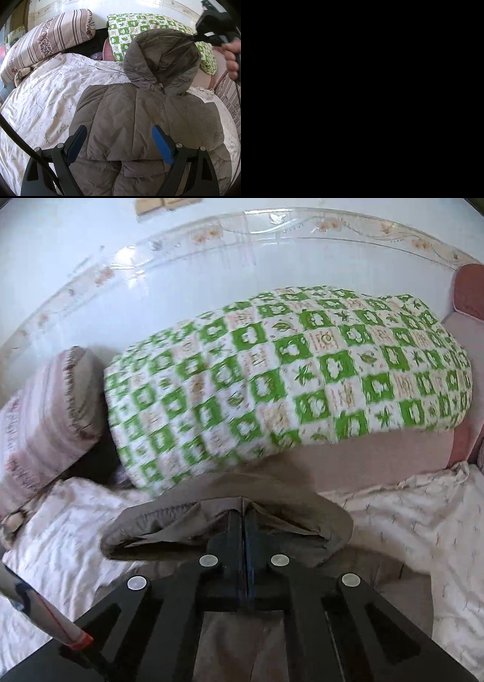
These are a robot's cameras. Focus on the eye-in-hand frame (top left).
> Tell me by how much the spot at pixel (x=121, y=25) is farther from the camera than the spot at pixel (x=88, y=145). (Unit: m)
The spot at pixel (x=121, y=25) is farther from the camera than the spot at pixel (x=88, y=145) by 0.177 m.
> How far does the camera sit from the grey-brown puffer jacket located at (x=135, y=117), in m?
From the look of it, the grey-brown puffer jacket located at (x=135, y=117) is 0.158 m from the camera.
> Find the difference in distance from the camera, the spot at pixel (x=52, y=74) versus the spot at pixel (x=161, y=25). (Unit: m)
Along the depth axis, the spot at pixel (x=52, y=74) lies beyond the spot at pixel (x=161, y=25) by 0.055 m.
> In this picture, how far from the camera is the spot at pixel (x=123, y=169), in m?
In camera coordinates, the spot at pixel (x=123, y=169) has a depth of 0.128 m.
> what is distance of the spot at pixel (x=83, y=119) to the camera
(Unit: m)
The depth of the spot at pixel (x=83, y=119) is 0.160 m.
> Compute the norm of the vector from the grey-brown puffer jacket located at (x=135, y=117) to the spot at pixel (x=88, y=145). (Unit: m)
The straight-line distance between the grey-brown puffer jacket located at (x=135, y=117) and the spot at pixel (x=88, y=145) is 0.092 m.
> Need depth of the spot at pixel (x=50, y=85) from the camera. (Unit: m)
The camera sees the spot at pixel (x=50, y=85) at a depth of 0.290 m.
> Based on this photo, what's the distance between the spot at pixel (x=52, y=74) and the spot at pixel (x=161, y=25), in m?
The spot at pixel (x=161, y=25) lies at a distance from the spot at pixel (x=52, y=74) of about 0.545 m.
